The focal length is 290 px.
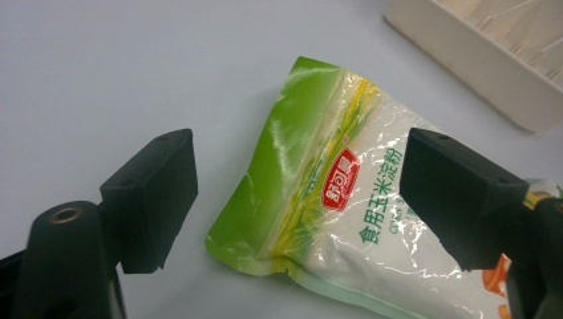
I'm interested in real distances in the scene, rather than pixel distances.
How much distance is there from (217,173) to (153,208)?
11.9 cm

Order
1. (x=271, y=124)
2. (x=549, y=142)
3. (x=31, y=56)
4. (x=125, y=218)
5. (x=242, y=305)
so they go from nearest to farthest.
(x=125, y=218) < (x=242, y=305) < (x=271, y=124) < (x=31, y=56) < (x=549, y=142)

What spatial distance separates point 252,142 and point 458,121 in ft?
0.661

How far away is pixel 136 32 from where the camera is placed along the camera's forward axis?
0.827ft

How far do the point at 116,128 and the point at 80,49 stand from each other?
88 mm

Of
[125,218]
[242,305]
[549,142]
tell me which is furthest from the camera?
[549,142]

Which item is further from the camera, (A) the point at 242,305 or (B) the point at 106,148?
(B) the point at 106,148

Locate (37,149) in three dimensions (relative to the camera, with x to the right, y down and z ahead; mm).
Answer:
(-151, -6, 177)

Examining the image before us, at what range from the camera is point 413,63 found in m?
0.310

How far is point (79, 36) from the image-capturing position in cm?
23.6

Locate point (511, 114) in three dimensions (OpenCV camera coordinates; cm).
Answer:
(22.5, -4.2, 27.6)

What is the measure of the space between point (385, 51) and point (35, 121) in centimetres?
31.7

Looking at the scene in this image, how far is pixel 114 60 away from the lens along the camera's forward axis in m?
0.230

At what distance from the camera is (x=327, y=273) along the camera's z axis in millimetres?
157

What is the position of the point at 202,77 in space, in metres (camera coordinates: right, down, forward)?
(-0.064, -0.067, 0.238)

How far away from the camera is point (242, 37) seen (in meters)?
0.277

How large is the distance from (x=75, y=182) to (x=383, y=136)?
0.195 meters

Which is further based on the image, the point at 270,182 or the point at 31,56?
the point at 31,56

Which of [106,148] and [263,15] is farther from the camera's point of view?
[263,15]

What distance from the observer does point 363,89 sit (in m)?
0.193

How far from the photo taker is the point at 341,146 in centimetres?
18.3

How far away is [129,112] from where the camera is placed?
206 millimetres

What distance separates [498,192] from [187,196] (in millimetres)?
88
